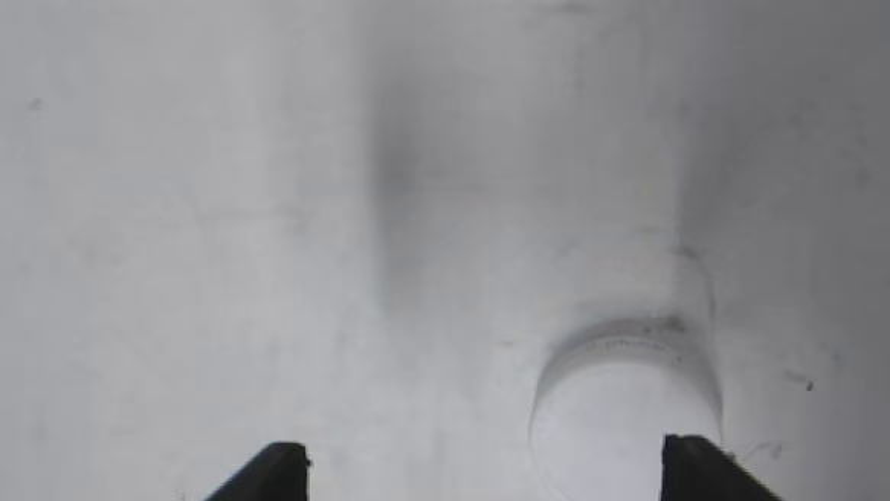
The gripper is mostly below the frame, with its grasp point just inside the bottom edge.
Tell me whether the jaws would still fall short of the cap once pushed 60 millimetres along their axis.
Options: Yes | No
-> No
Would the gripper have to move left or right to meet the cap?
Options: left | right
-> right
